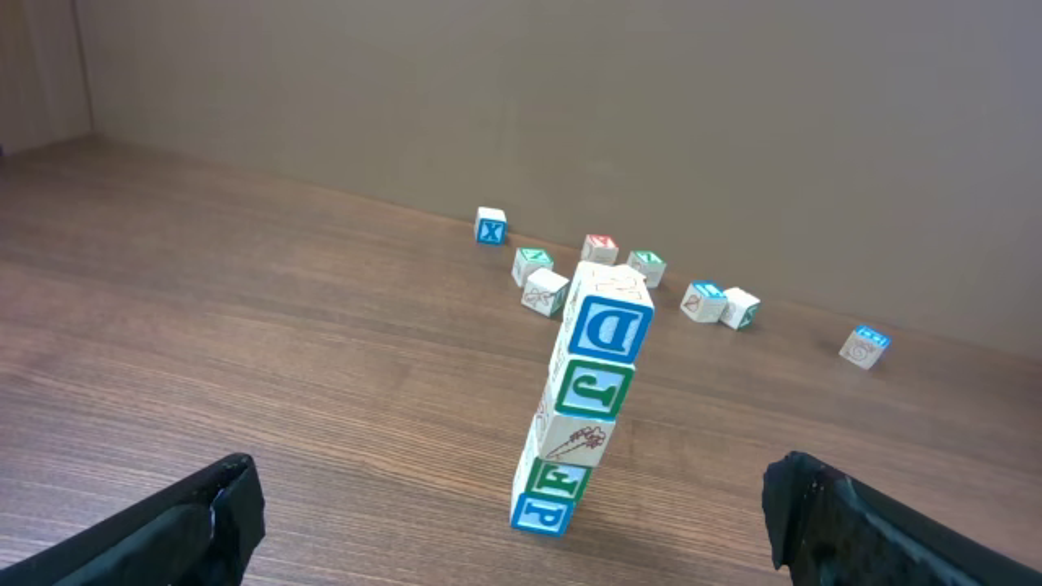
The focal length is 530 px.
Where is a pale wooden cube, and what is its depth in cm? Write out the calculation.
Pixel: (544, 285)
Edges: (535, 310), (553, 274)
Apparent size = √((553 − 535)² + (310 − 274)²) = 40 px
Real size ≈ 3.7 cm
Depth = focal length × real size / apparent size = 530 × 3.7 / 40 = 49.0 cm
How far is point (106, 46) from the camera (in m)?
0.565
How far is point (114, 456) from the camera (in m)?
0.265
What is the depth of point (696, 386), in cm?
43.6
